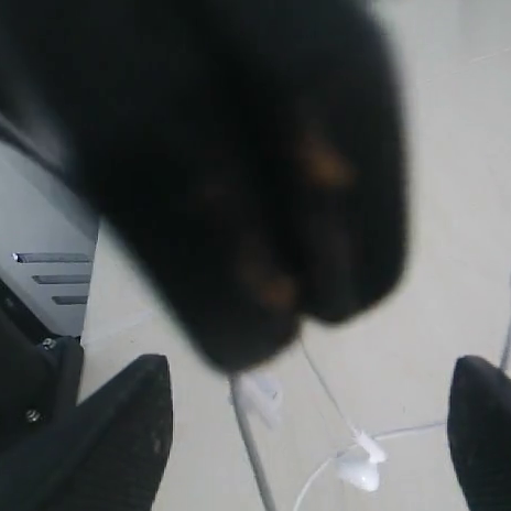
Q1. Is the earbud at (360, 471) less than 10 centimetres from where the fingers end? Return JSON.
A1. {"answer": false}

